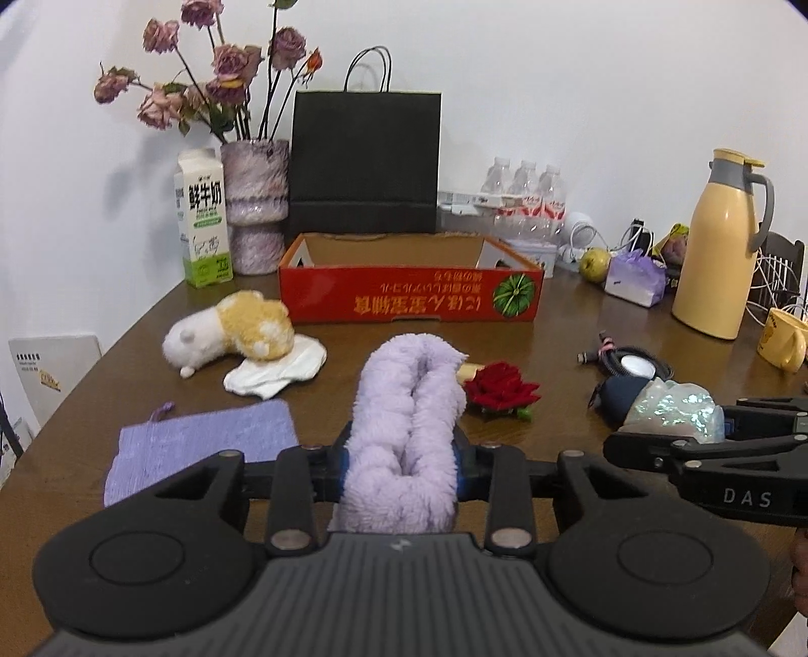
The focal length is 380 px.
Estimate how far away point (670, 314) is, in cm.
54.8
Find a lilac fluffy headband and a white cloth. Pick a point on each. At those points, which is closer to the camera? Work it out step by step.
Lilac fluffy headband: at (408, 409), depth ≈ 12.6 cm
White cloth: at (282, 367), depth ≈ 32.3 cm
Depths: 12.6 < 32.3
Closer to the camera: lilac fluffy headband
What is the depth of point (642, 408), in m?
0.157
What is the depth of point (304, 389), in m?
0.317
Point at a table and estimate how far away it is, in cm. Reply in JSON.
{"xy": [545, 349], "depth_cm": 40.5}
